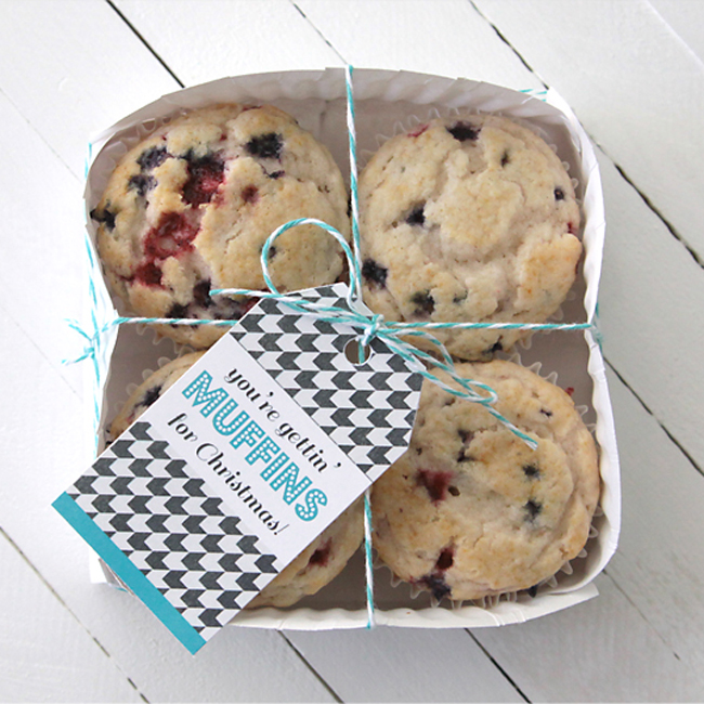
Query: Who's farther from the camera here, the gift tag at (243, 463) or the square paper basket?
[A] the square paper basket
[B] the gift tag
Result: [A]
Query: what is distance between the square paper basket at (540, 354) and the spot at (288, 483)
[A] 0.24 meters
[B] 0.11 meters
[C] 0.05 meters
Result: [B]
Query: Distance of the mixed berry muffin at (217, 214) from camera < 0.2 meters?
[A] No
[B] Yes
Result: [A]
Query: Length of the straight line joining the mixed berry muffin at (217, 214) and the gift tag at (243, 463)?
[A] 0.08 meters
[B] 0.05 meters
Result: [A]
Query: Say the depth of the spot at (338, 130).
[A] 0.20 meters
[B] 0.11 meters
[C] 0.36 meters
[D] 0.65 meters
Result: [C]
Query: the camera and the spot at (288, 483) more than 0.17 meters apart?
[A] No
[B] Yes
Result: [B]
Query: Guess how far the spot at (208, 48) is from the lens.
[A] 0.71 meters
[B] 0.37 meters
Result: [B]
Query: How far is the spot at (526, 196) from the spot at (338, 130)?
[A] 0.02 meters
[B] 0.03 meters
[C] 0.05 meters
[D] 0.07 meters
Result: [D]
